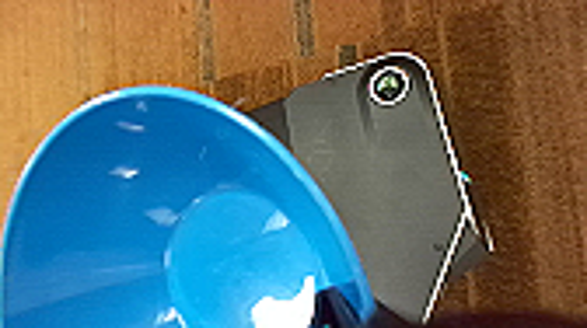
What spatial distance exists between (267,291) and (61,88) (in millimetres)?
1530

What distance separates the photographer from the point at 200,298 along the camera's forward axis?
173 mm

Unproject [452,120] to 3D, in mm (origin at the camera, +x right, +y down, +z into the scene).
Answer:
(340, -93, 671)

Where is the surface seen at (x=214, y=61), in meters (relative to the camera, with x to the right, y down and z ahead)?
(-0.234, -0.310, 0.948)

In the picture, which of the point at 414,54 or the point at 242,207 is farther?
the point at 414,54

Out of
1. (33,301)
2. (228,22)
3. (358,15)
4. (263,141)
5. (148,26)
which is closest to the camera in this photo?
(263,141)

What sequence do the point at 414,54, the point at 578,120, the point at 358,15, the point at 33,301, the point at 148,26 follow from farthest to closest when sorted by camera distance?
the point at 148,26, the point at 358,15, the point at 414,54, the point at 578,120, the point at 33,301

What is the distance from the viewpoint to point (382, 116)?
47.3cm

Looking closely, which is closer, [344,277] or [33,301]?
[344,277]

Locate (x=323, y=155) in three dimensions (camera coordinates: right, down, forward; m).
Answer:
(0.049, -0.014, 0.510)

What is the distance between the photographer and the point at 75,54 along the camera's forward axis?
126.7 cm

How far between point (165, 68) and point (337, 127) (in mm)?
776

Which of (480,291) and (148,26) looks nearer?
(480,291)

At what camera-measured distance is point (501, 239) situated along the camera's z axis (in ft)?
2.053

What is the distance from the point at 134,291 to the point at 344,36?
749 mm

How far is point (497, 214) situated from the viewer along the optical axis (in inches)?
24.77

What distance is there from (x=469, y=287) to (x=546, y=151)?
307 millimetres

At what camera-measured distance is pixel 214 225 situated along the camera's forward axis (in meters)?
0.170

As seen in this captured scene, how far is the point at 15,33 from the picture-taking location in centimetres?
147.1

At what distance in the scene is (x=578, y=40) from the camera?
58.6 centimetres

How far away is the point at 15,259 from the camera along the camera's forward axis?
0.477 feet

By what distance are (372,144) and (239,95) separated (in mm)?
532

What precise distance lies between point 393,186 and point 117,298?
0.379 meters
